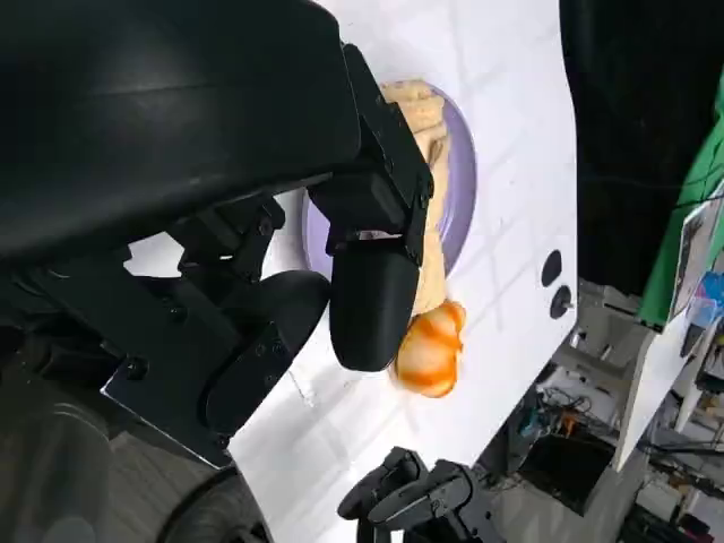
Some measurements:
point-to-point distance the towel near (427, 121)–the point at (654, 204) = 69.0 centimetres
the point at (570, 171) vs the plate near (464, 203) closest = the plate near (464, 203)
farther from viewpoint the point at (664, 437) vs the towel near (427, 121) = the point at (664, 437)
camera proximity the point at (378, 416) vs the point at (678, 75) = the point at (378, 416)
